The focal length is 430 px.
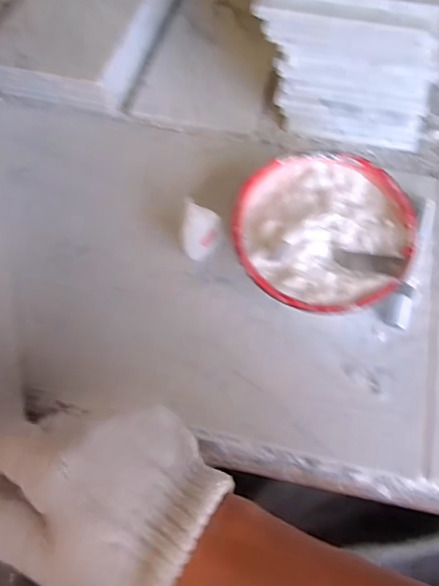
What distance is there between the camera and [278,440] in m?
0.383

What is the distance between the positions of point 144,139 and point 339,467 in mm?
403

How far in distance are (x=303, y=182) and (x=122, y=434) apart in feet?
0.950

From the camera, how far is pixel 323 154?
0.411 m

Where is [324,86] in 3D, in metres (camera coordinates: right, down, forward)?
(0.111, -0.219, 0.422)

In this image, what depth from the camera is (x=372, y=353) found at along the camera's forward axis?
1.271 ft

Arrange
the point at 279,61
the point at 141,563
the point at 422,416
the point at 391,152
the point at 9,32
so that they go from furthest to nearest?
the point at 9,32 > the point at 391,152 > the point at 279,61 > the point at 422,416 > the point at 141,563

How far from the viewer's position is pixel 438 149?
46.7 centimetres

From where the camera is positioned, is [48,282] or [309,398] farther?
[48,282]

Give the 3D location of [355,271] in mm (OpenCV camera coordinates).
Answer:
(123, -20, 374)

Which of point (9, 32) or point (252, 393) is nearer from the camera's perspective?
point (252, 393)

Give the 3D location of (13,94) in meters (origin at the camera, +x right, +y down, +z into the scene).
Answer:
(-0.258, -0.251, 0.540)

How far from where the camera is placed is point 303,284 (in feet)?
1.224

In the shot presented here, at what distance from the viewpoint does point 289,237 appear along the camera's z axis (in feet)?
1.273

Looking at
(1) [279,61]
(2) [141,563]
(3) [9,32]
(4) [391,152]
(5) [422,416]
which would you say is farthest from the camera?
(3) [9,32]

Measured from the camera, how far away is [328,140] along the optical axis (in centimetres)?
48.2

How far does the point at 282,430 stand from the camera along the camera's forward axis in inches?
15.11

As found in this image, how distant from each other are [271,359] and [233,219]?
0.134m

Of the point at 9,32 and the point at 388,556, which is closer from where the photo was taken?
the point at 388,556

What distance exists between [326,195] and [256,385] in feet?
0.631

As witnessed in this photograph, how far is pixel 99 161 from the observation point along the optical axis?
490 millimetres

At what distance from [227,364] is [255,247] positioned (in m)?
0.107

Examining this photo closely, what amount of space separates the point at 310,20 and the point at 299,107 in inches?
4.28
